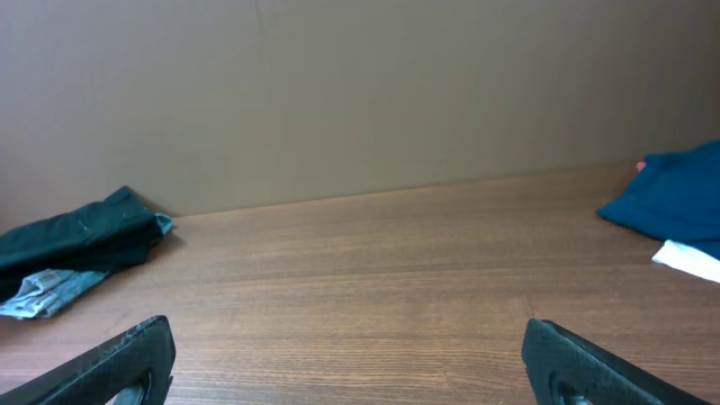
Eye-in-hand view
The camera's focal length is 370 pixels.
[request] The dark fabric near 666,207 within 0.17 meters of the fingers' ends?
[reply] nope
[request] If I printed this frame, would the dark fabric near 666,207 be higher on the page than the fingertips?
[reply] yep
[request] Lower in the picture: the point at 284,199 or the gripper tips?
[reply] the gripper tips
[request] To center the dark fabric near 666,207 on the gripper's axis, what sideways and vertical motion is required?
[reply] right 0.318 meters, down 0.089 meters
